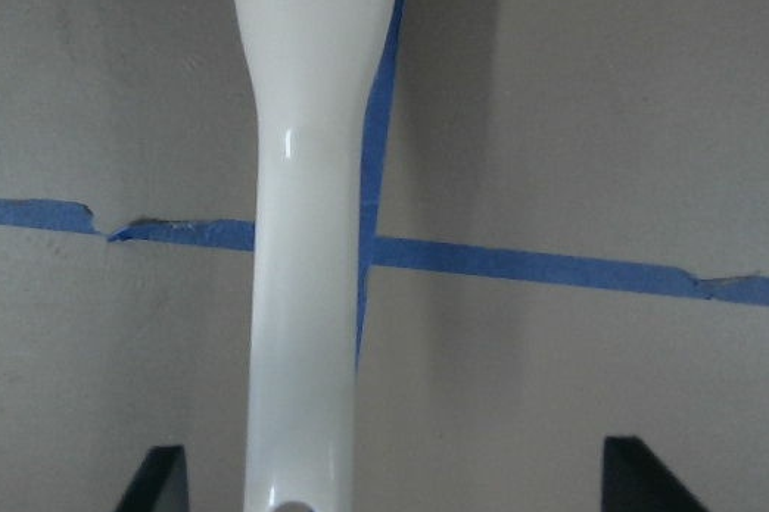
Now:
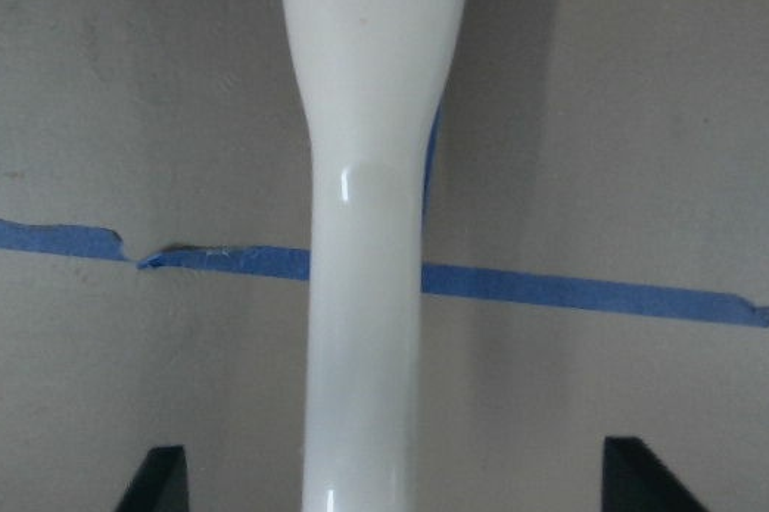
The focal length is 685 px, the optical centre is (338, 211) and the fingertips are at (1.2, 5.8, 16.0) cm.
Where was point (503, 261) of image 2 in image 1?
[456, 235]
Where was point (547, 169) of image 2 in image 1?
[496, 147]
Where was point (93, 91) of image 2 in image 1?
[65, 72]
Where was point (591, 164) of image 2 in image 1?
[537, 141]
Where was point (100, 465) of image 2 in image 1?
[73, 434]
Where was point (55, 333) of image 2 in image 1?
[29, 304]
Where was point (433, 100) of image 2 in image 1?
[371, 73]
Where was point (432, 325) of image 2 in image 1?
[388, 297]
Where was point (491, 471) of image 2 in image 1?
[448, 440]
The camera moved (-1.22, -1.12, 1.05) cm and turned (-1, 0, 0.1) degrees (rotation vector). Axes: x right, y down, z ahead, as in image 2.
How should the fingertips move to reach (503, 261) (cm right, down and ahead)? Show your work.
Same point in image 1: (456, 235)
Lens distortion: small
With the camera's turn undone = (456, 235) rotated by (1, 0, -0.1) degrees = (456, 223)
Shift in x = 456 − 503 = -47 px
Pixels from centre = 456 − 338 = 118 px
Depth = (focal length × move right − pixels from centre × move ahead) ÷ shift = (685 × (-1.22) − 118 × 1.05) ÷ (-47) = (-835.7 − 123.9) ÷ (-47) = -959.6 ÷ (-47) = 20.4 cm
Right of the camera = (x − centre x) × depth ÷ focal length = (503 − 338) × 20.4 ÷ 685 = 4.9 cm
Down from the camera = (y − centre y) × depth ÷ focal length = (261 − 211) × 20.4 ÷ 685 = 1.5 cm
Offset = (right, down, depth) − fingertips = (4.9, 1.5, 20.4) − (1.2, 5.8, 16.0) = (3.7, -4.3, 4.4) cm
Is that point where the fingertips would close? no
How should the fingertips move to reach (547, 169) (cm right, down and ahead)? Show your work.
Same point in image 1: (496, 147)
Lens distortion: small
With the camera's turn undone = (496, 147) rotated by (1, 0, -0.1) degrees = (496, 135)
Shift in x = 496 − 547 = -51 px
Pixels from centre = 496 − 338 = 158 px
Depth = (focal length × move right − pixels from centre × move ahead) ÷ shift = (685 × (-1.22) − 158 × 1.05) ÷ (-51) = (-835.7 − 165.9) ÷ (-51) = -1001.6 ÷ (-51) = 19.6 cm
Right of the camera = (x − centre x) × depth ÷ focal length = (547 − 338) × 19.6 ÷ 685 = 6.0 cm
Down from the camera = (y − centre y) × depth ÷ focal length = (169 − 211) × 19.6 ÷ 685 = -1.2 cm
Offset = (right, down, depth) − fingertips = (6.0, -1.2, 19.6) − (1.2, 5.8, 16.0) = (4.8, -7.0, 3.6) cm
Is that point where the fingertips would close? no
